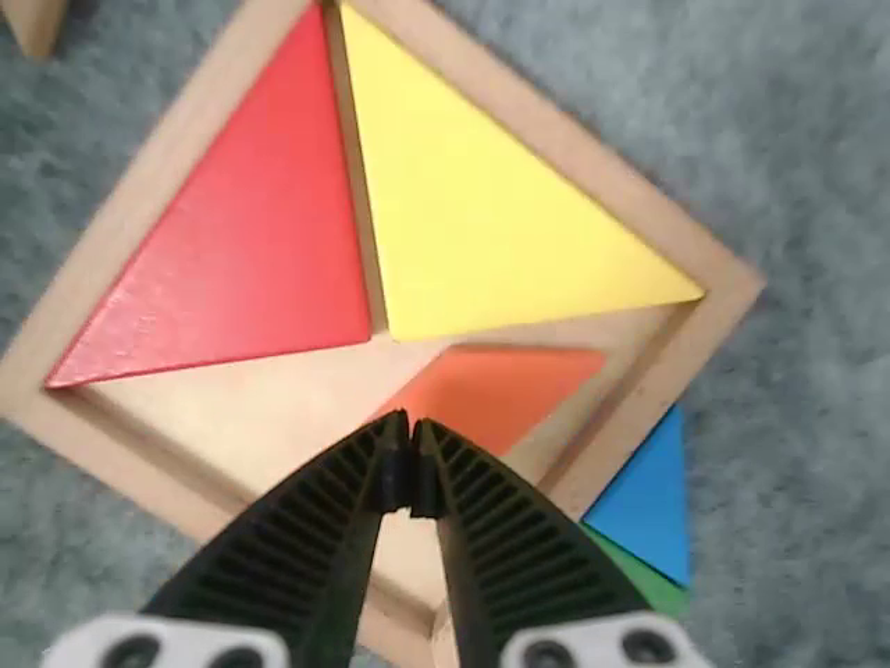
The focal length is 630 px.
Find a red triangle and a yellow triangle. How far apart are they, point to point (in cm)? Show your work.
Red triangle: pixel (245, 272), depth ≈ 13.1 cm
Yellow triangle: pixel (490, 242), depth ≈ 13.2 cm
Difference in the image plane ≈ 5.1 cm
Depth difference = 13.2 - 13.1 = 0.1 cm
Distance = √(difference in the image plane² + depth difference²) = √(5.1² + 0.1²) = 5.1 cm
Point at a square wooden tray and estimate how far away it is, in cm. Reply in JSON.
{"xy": [149, 434], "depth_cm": 14.3}
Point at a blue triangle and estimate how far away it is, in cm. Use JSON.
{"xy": [637, 514], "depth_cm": 14.6}
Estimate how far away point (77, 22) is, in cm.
13.0
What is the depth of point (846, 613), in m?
0.16
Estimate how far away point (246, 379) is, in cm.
14.2
